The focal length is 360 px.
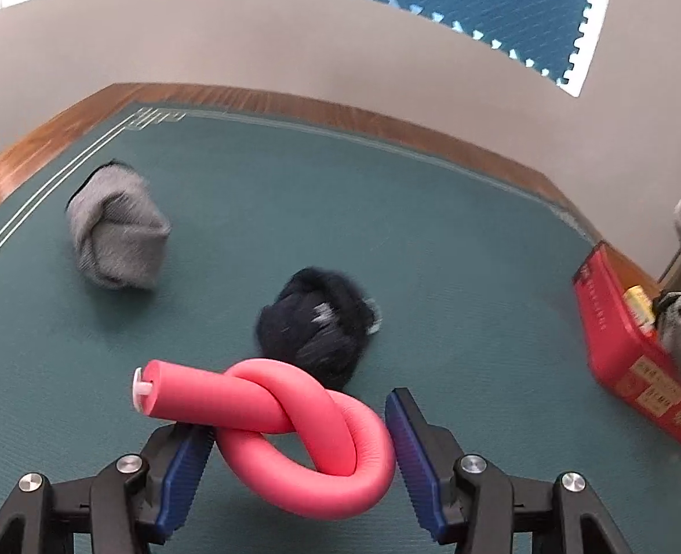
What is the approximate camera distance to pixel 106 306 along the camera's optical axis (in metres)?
0.171

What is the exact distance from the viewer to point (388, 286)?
250mm

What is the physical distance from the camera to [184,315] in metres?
0.183

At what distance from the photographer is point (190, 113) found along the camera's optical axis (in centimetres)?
42.4

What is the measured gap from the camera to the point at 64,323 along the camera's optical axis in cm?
15.3

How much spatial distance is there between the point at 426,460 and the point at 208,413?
0.055 m

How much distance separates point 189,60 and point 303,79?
8.77 inches

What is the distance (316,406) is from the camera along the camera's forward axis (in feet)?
0.303

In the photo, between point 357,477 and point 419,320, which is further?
point 419,320

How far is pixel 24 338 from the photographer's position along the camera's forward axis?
0.448 feet

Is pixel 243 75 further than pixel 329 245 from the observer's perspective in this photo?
Yes

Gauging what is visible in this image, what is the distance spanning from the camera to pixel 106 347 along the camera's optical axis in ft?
0.501

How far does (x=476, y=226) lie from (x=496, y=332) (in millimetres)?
160

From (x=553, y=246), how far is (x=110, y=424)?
0.493 m

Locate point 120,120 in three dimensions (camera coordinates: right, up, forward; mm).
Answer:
(-277, 211, 369)

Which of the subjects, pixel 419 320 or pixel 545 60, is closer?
pixel 419 320

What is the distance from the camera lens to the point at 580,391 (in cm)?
22.5

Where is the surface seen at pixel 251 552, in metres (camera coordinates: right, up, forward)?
(-0.032, -0.107, 0.106)

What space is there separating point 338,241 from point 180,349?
0.149 metres

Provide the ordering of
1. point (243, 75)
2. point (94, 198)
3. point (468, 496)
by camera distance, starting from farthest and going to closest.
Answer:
point (243, 75) → point (94, 198) → point (468, 496)

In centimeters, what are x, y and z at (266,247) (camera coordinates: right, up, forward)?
(-5.2, 2.1, 24.6)

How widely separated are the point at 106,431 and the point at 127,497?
91 mm

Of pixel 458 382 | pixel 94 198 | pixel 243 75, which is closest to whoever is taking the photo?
pixel 94 198
